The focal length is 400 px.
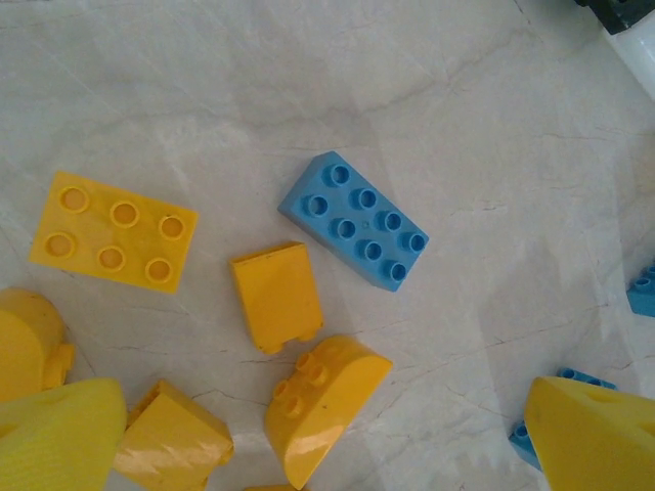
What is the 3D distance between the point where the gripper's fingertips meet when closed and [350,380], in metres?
0.075

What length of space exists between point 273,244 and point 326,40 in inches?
3.81

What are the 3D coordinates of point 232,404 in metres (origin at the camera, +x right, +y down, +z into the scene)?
(-0.040, 0.070, 0.179)

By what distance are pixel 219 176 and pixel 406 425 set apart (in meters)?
0.161

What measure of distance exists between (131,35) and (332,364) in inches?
6.03

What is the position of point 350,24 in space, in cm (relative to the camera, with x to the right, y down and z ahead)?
(1.3, -10.4, 18.7)

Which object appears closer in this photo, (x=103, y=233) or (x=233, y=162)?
(x=103, y=233)

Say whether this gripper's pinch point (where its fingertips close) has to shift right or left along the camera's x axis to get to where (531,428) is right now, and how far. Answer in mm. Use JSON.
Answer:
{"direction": "right", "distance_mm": 47}

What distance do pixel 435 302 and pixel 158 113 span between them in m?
0.162

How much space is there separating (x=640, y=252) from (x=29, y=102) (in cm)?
36.3

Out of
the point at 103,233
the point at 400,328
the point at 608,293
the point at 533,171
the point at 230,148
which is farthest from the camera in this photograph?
the point at 608,293

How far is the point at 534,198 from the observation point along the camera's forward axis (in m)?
0.239

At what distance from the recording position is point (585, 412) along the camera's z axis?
73 mm

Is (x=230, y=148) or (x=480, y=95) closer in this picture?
(x=230, y=148)

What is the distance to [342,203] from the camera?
171 mm

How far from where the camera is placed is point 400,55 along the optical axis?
0.198m

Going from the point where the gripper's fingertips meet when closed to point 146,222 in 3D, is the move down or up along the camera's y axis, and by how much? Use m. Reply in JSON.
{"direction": "up", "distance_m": 0.044}

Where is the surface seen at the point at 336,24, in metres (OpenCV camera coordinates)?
(0.007, -0.103, 0.184)

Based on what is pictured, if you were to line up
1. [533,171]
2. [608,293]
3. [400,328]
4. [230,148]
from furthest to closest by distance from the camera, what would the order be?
1. [608,293]
2. [533,171]
3. [400,328]
4. [230,148]

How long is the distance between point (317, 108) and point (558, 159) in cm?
15.9

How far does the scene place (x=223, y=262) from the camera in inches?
6.80

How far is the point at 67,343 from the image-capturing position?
0.152m

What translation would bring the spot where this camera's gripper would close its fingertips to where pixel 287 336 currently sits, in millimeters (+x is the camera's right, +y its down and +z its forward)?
(-15, 3, 77)

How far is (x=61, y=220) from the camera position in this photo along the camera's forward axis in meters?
0.132

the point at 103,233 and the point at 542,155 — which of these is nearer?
the point at 103,233

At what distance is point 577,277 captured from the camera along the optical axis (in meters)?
0.259

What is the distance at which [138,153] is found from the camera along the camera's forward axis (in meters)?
0.157
